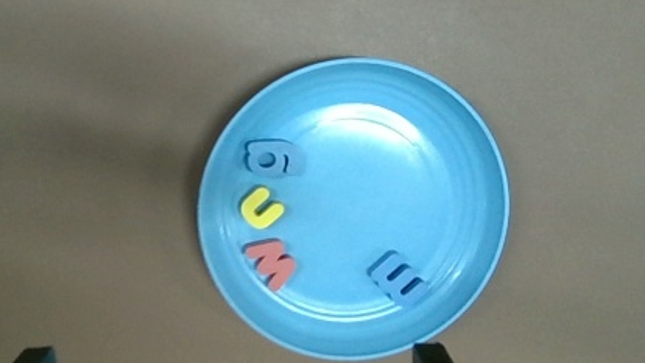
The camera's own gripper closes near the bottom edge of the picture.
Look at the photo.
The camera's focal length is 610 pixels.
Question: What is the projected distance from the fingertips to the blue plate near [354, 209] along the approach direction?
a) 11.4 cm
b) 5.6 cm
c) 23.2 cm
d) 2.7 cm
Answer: c

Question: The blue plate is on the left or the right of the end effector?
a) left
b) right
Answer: b

